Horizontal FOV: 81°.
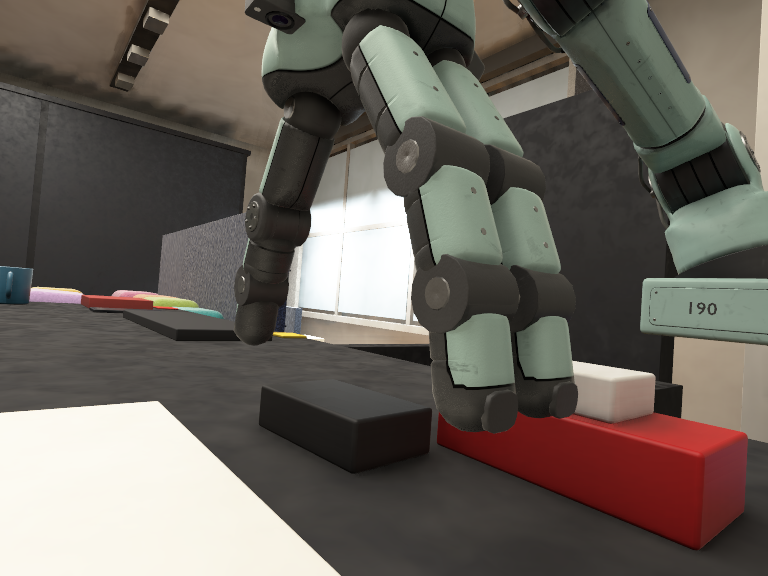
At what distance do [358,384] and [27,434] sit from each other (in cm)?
26.1

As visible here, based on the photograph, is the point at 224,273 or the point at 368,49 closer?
the point at 368,49

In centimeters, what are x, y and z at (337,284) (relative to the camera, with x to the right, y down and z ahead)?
(-48.5, -3.6, 467.5)

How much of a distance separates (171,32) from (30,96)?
1530 mm

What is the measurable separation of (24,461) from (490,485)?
0.193 metres

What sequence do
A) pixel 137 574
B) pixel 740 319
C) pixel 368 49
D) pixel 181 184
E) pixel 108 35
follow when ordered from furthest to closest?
pixel 181 184
pixel 108 35
pixel 740 319
pixel 368 49
pixel 137 574

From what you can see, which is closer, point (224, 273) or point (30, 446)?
point (30, 446)

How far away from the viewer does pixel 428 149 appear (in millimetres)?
122

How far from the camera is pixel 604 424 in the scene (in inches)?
7.54

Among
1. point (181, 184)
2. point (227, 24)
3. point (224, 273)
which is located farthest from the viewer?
point (181, 184)

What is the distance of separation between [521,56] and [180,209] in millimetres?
3438

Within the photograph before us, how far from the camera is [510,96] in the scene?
3.142m

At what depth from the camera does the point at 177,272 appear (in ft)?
9.826

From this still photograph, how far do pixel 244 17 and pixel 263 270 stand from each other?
3.457 meters

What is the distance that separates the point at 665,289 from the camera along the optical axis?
616 mm

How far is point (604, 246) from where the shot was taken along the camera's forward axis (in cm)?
113.2

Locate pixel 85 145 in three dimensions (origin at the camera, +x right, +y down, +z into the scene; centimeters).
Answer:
(-268.0, -127.9, 402.6)

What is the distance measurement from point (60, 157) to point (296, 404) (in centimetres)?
475.9

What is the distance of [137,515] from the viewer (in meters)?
0.141

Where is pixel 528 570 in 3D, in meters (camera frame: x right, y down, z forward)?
(0.045, 0.088, 0.140)

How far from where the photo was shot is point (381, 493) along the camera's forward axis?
0.618 feet

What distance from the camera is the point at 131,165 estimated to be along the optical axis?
425.6 cm

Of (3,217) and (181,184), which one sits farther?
(181,184)
